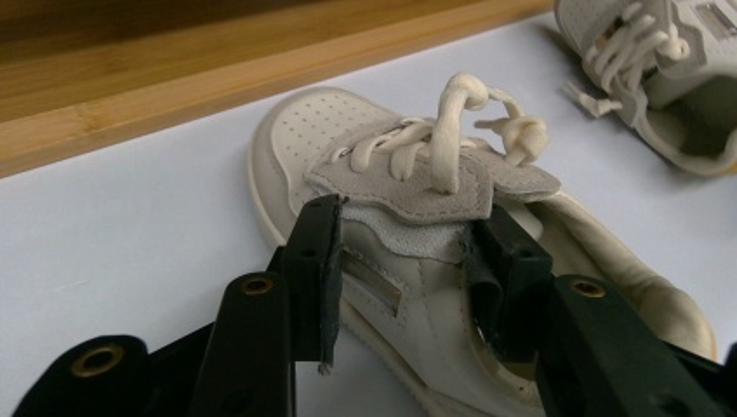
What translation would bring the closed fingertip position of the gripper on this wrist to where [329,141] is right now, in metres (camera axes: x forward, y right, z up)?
(0.014, -0.023, 0.024)

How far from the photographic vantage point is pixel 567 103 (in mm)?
238

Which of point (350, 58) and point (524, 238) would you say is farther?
point (350, 58)

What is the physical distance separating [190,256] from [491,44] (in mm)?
234

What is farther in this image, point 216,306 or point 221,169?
point 221,169

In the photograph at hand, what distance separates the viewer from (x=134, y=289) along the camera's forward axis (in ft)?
0.445

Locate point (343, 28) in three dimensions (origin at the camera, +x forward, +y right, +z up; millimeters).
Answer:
(236, -16, 113)

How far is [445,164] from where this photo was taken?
0.276 feet

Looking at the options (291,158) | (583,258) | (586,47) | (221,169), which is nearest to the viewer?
(583,258)

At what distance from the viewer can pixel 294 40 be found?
0.727ft

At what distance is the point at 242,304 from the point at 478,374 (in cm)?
5.5

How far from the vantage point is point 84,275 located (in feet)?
0.445

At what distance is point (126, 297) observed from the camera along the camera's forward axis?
0.134m

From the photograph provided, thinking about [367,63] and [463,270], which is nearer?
[463,270]

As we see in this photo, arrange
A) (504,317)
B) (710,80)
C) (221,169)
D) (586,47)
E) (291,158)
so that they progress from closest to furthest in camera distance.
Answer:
(504,317), (291,158), (221,169), (710,80), (586,47)

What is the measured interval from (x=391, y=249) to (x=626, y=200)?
0.170 m

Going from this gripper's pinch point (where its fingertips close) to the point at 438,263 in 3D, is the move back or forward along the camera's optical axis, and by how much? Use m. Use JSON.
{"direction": "back", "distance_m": 0.024}

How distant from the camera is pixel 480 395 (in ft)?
0.285

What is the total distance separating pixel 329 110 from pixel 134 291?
0.316 feet

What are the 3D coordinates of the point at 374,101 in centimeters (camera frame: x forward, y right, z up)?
(21.0, 0.3, 6.0)

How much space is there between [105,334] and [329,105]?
11.1 centimetres

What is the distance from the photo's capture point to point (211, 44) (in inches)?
8.21

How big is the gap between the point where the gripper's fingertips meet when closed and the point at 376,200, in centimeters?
1.9

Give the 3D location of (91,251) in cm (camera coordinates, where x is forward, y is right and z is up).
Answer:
(14.1, -10.4, -1.6)

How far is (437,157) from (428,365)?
5.0cm

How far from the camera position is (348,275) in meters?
0.112

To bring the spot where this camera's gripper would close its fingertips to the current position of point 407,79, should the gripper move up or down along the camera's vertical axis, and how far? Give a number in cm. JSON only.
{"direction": "up", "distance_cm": 8.0}
